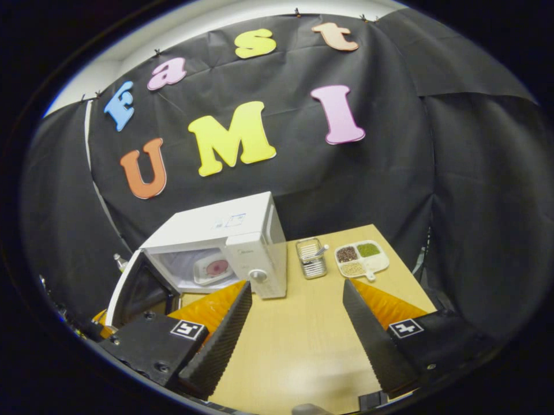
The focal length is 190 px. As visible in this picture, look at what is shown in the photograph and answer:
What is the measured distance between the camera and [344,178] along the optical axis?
73.1 centimetres

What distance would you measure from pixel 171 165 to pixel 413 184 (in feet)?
3.733

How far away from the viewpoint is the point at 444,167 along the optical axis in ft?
1.759

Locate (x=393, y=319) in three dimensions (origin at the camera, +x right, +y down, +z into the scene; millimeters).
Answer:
(64, 71, 69)

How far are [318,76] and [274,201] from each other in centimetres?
67.1

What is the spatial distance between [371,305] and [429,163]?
0.886m

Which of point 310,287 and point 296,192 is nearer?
point 310,287

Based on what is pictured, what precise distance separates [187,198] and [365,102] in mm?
938

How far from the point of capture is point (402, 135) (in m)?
0.607

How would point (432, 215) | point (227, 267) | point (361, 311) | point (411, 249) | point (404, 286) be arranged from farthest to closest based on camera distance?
point (411, 249) > point (432, 215) > point (227, 267) > point (404, 286) > point (361, 311)

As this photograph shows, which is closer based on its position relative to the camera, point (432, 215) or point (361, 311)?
point (361, 311)

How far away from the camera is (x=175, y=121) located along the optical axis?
0.657 m

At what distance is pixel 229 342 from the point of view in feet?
0.251

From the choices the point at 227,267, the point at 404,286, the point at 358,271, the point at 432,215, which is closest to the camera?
the point at 404,286

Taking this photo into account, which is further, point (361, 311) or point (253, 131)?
point (253, 131)

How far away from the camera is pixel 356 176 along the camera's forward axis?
0.719m

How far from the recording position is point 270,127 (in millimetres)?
691

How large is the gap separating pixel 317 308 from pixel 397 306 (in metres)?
0.399

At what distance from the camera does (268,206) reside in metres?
0.562

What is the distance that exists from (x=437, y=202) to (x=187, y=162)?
1205 millimetres

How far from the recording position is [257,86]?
2.046 feet

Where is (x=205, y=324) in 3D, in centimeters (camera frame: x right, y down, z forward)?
(-4.2, 7.4, 7.8)

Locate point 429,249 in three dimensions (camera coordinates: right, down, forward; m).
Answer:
(0.876, 0.275, 0.763)
